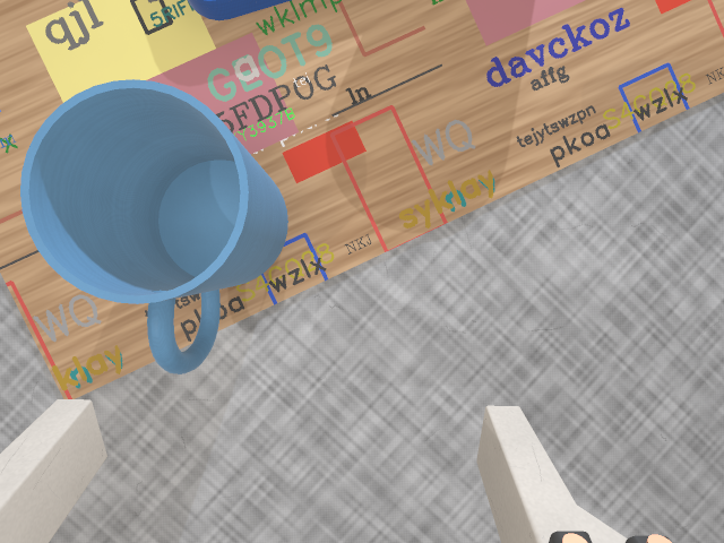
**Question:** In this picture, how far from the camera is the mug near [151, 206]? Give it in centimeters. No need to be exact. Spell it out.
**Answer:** twenty-five centimetres

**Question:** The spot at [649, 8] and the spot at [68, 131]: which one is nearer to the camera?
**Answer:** the spot at [68, 131]

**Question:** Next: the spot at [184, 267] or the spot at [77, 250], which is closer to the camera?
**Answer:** the spot at [77, 250]

